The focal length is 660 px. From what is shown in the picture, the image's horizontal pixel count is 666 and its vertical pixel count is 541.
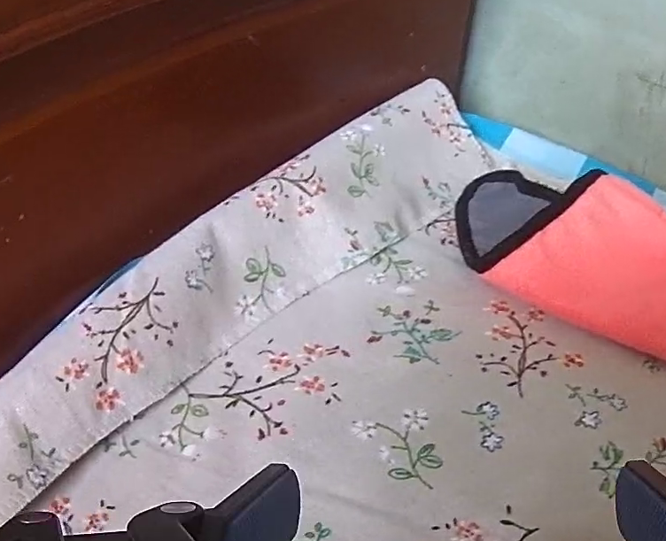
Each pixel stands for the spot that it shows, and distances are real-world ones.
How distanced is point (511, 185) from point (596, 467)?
185 millimetres

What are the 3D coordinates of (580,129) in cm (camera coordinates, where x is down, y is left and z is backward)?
(-10.8, -18.1, -46.4)

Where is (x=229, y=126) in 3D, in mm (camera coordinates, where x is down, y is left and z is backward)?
(-70, 51, -315)

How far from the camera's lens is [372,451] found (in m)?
0.256

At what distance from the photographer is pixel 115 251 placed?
29.0 cm

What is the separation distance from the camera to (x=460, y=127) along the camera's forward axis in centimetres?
43.4

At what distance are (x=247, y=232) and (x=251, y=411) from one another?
90 mm

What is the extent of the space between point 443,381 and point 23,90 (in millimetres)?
210

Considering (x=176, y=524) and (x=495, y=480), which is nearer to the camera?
(x=176, y=524)

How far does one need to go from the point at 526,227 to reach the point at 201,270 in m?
0.157

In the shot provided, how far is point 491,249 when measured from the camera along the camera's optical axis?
0.313m

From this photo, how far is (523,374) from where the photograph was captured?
287 mm

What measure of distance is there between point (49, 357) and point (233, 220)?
111 mm

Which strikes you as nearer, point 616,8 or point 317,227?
point 317,227

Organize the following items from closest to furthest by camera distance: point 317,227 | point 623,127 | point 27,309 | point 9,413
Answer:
1. point 9,413
2. point 27,309
3. point 317,227
4. point 623,127

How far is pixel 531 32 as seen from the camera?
17.84 inches

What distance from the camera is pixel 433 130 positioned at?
16.48 inches

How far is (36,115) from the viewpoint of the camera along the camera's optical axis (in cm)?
22.9

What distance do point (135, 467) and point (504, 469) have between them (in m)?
0.149

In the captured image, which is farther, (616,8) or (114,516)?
(616,8)

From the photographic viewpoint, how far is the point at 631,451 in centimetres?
25.5

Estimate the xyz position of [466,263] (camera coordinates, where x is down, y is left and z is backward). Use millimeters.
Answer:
(-4, -71, -352)

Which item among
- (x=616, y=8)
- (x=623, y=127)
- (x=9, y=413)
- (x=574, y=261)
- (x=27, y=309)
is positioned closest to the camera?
(x=9, y=413)
